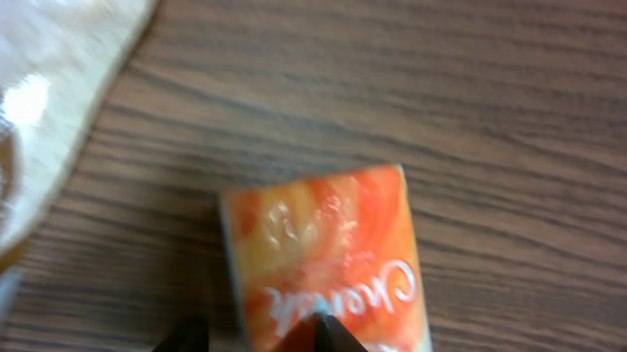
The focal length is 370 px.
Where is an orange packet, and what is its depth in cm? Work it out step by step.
Pixel: (320, 230)
Opposite edges: (240, 312), (421, 281)
Size in the image = √((421 - 240)² + (312 - 281)²) = 184 px
Actual size ≈ 5.1 cm
Depth = focal length × actual size / size in the image = 370 × 5.1 / 184 = 10.3 cm
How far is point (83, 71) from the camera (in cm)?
10.4
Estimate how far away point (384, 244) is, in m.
0.097
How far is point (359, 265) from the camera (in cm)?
9.5
